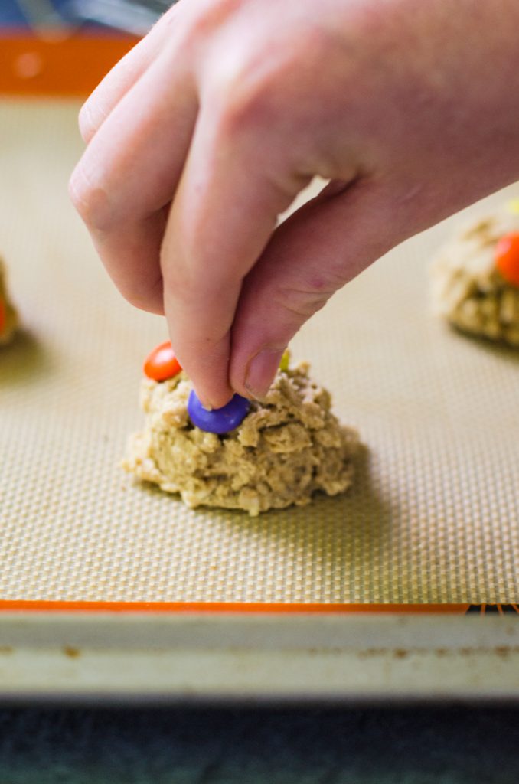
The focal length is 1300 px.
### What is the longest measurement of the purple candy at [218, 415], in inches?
About 0.5 in.

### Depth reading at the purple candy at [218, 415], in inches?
About 11.5 in.

